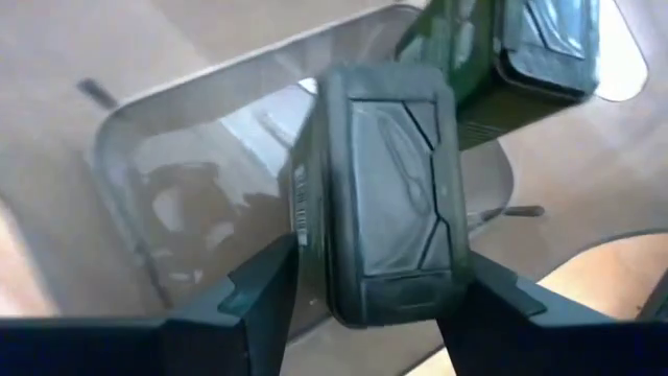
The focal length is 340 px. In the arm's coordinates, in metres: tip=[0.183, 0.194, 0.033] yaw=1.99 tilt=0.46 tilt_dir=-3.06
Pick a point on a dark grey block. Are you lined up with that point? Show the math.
Dark grey block: at (391, 198)
Spot straight below the gripper: (366, 242)
Error right in the image ~ -0.005 m (as if seen from straight overhead; perspective puts the point's pixel right of the landing spot)
Error up in the image ~ 0.013 m
Image right, in the arm's axes = (cos(yaw), sin(yaw)) = (cos(1.99), sin(1.99)) = (-0.407, 0.913)
Image up, in the arm's axes = (-sin(yaw), cos(yaw)) = (-0.913, -0.407)
Move = error right * image right + error up * image up = -0.005 * (-0.407, 0.913) + 0.013 * (-0.913, -0.407) = (-0.010, -0.010) m
Target = tip + move = (0.183, 0.194) + (-0.010, -0.010) = (0.173, 0.184) m
Distance to move = sqrt((-0.010)**2 + (-0.010)**2) = 0.014 m
Lined up (within 0.02 m)? 0.014 < 0.02, so yes
